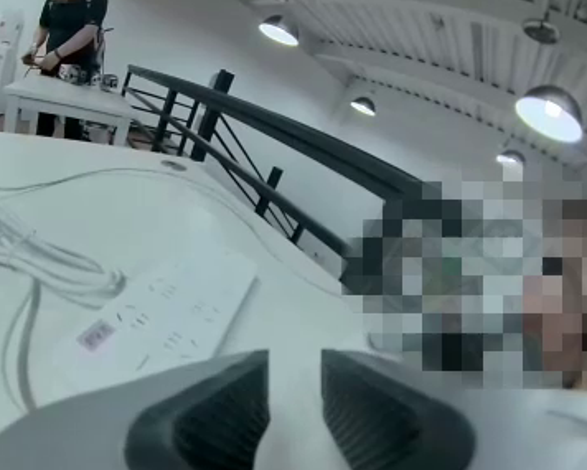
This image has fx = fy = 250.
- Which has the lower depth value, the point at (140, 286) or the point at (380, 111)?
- the point at (140, 286)
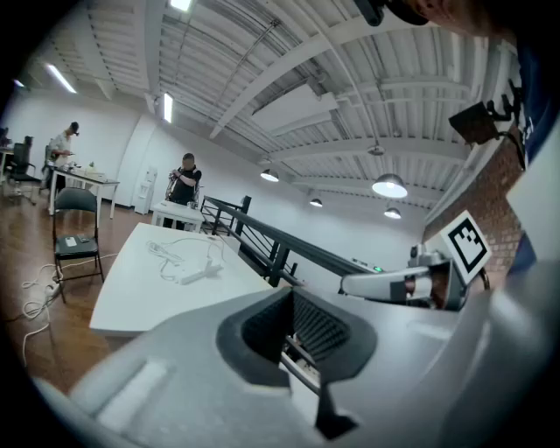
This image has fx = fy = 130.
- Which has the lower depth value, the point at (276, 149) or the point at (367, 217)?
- the point at (276, 149)
